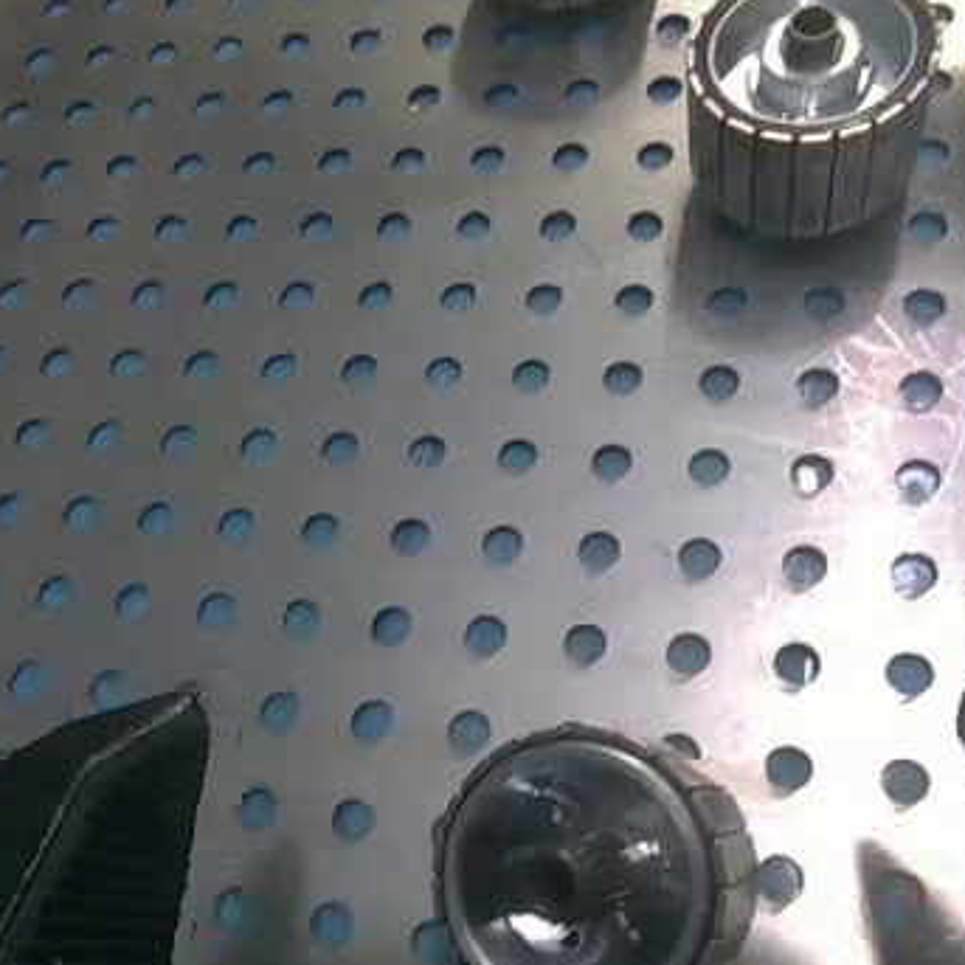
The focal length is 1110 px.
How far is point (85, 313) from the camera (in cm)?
20.5
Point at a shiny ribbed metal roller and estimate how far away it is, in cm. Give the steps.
Location: (808, 60)
Opposite edges: (690, 97), (929, 97)
Size in the image = 929 − 690 = 239 px
Actual size ≈ 3.2 cm
Distance = focal length × actual size / size in the image = 1110 × 3.2 / 239 = 14.9 cm
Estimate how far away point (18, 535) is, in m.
0.19
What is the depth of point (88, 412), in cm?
19.6
